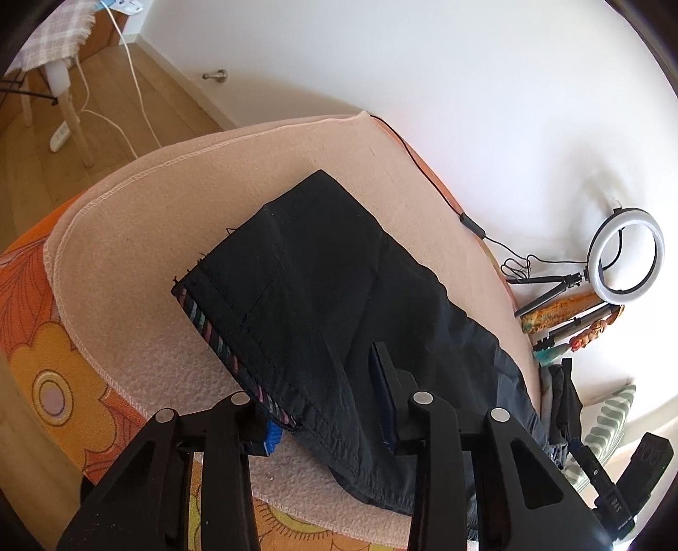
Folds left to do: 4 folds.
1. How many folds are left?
There are 4 folds left.
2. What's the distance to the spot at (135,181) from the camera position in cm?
10.3 centimetres
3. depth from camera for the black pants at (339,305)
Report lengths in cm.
14.8 centimetres
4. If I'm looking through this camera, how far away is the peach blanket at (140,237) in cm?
9.8 centimetres
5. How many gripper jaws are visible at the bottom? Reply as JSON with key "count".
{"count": 2}
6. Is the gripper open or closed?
The gripper is open.
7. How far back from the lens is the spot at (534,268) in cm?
47.0 centimetres
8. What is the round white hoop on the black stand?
A ring light
